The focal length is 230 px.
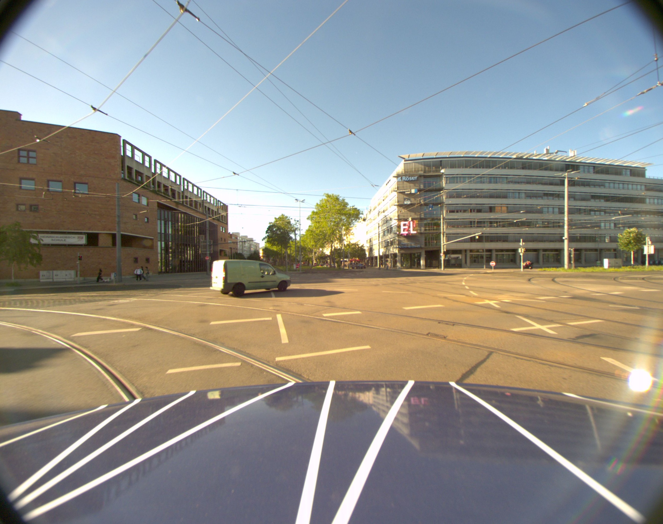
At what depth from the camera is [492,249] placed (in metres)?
52.9

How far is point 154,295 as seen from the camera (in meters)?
13.4

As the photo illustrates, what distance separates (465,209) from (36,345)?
59559mm

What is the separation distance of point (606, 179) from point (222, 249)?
102 metres

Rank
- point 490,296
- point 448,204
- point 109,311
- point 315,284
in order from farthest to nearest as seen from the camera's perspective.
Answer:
point 448,204, point 315,284, point 490,296, point 109,311

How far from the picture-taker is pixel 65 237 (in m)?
30.7

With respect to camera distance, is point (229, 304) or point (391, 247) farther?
point (391, 247)

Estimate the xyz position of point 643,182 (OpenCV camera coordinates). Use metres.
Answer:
(78.65, -20.73, 59.01)

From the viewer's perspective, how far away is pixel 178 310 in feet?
28.5

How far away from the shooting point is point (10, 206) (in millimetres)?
28717

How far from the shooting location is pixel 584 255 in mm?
55627

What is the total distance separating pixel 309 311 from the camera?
8144 mm

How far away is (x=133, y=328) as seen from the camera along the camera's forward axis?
6.29 meters

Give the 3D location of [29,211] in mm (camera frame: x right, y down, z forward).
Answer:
(-38199, -6697, 29325)

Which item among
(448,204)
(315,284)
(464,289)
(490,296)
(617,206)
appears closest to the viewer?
(490,296)

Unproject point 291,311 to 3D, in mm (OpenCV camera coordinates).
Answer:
(-1460, 1639, 8159)

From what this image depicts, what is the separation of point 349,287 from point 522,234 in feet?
183

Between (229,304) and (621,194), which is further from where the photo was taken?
(621,194)

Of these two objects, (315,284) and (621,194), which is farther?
(621,194)

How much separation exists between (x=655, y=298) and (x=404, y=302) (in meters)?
9.95

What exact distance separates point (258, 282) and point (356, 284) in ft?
27.5

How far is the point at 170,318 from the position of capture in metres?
7.41

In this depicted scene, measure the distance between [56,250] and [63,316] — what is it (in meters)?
34.8
